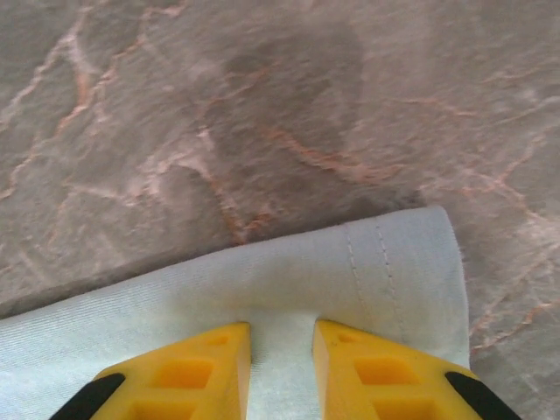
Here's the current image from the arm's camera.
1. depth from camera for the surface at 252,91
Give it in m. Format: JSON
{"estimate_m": 0.073}
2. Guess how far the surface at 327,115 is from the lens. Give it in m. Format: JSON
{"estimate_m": 0.074}
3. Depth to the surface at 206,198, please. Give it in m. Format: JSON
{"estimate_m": 0.081}
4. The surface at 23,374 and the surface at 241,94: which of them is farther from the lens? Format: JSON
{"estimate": "surface at 23,374"}
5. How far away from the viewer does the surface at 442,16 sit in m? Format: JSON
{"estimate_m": 0.067}
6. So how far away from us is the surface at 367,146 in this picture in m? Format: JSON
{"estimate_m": 0.076}
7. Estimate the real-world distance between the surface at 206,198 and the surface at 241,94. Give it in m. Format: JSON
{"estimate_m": 0.025}
